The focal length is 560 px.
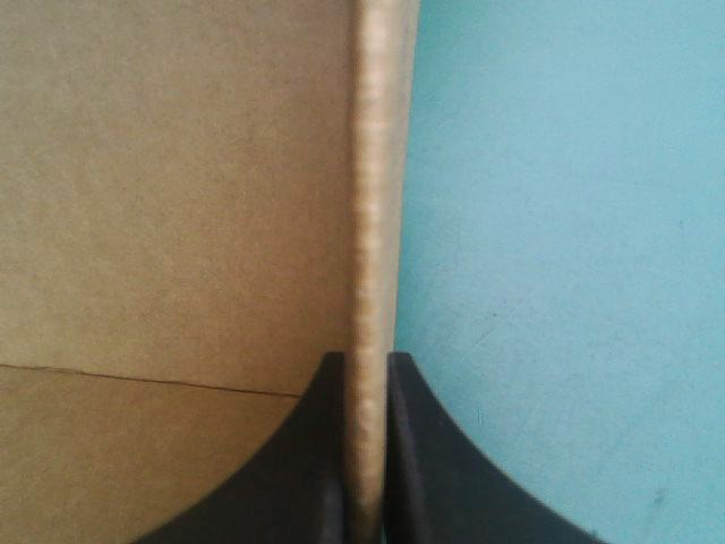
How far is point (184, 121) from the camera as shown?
0.17 meters

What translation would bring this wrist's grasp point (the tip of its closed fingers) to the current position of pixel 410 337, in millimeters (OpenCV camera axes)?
(27, 20, 193)

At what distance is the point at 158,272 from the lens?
183mm

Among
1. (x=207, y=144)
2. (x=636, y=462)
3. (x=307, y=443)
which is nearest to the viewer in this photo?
(x=307, y=443)

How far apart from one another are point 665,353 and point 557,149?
129mm

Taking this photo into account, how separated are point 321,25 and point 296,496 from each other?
128 mm

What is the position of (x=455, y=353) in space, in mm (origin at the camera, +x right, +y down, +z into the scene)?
(53, 60, 312)

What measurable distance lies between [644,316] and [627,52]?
16.2cm

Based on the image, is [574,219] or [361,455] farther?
[574,219]

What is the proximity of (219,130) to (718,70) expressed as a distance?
31.8 centimetres

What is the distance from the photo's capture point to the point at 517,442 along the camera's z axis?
29.8cm

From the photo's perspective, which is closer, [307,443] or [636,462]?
[307,443]

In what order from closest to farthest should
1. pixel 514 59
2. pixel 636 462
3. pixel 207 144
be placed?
pixel 207 144 < pixel 636 462 < pixel 514 59

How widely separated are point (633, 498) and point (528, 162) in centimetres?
18.9

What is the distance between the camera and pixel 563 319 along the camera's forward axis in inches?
12.30

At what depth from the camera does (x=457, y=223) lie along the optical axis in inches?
12.99

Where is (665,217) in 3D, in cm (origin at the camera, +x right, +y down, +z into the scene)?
(17.3, -1.6, 32.2)

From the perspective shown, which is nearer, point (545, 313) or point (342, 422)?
point (342, 422)

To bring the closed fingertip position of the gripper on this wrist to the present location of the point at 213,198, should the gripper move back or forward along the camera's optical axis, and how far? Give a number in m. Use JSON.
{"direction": "forward", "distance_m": 0.052}

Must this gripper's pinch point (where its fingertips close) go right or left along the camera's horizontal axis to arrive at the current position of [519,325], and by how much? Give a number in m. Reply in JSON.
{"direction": "right", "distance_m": 0.087}

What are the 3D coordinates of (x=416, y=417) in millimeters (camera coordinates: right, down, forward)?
(9, 28, 91)

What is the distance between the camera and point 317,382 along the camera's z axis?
0.10 metres

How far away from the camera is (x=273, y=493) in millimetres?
69

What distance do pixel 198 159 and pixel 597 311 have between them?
23.8cm

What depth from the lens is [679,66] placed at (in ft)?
1.12

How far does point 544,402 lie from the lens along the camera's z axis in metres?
0.30

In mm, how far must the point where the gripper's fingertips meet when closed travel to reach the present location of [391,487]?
34
